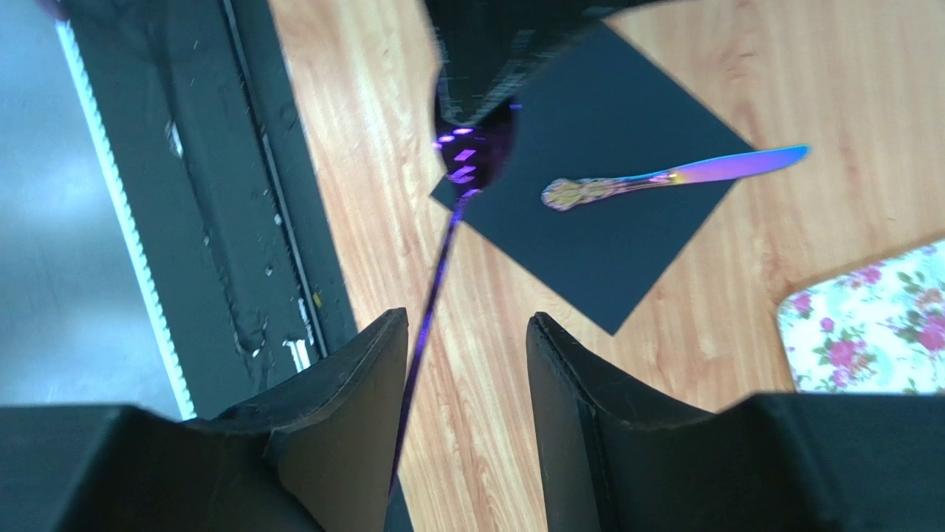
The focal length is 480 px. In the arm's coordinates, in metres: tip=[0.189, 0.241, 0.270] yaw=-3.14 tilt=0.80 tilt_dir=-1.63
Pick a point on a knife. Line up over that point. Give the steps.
Knife: pixel (569, 193)
Spot straight below the gripper: (450, 258)
Offset right in the picture ≈ 0.100 m
Offset up in the picture ≈ 0.054 m
Picture right, in the arm's axes = (cos(yaw), sin(yaw)) = (cos(-3.14), sin(-3.14)) = (-1.000, -0.002)
Picture up, in the arm's axes = (-sin(yaw), cos(yaw)) = (0.002, -1.000)
Move = offset right · picture right + offset up · picture up = 0.100 · (-1.000, -0.002) + 0.054 · (0.002, -1.000) = (-0.100, -0.054) m
Target = tip + move = (0.189, 0.241) + (-0.100, -0.054) = (0.089, 0.187) m
Length of the move = √((-0.100)² + (-0.054)²) = 0.114 m
Lined up before moving (within 0.02 m)? 0.114 ≥ 0.02, so no
